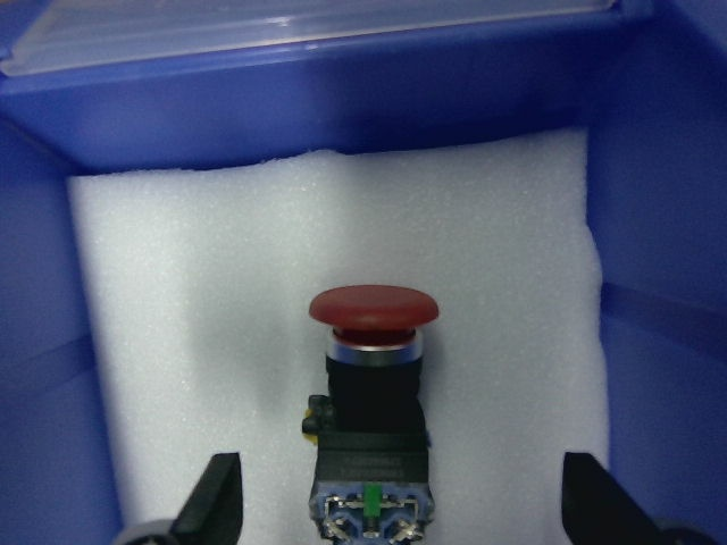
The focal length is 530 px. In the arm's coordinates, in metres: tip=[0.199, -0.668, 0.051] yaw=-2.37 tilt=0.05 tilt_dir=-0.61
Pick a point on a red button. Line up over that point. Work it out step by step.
Red button: at (374, 387)
Going straight down, the gripper lands at: (407, 463)
Offset right in the picture ~ -0.010 m
Offset up in the picture ~ 0.025 m
Picture right, in the arm's axes = (cos(yaw), sin(yaw)) = (cos(-2.37), sin(-2.37)) = (-0.717, -0.697)
Picture up, in the arm's axes = (-sin(yaw), cos(yaw)) = (0.697, -0.717)
Move = offset right * picture right + offset up * picture up = -0.010 * (-0.717, -0.697) + 0.025 * (0.697, -0.717) = (0.025, -0.011) m
Goal = tip + move = (0.199, -0.668) + (0.025, -0.011) = (0.224, -0.679) m
Distance to move = sqrt(0.025**2 + (-0.011)**2) = 0.027 m
Lined up before moving (within 0.02 m)? 0.027 >= 0.02, so no
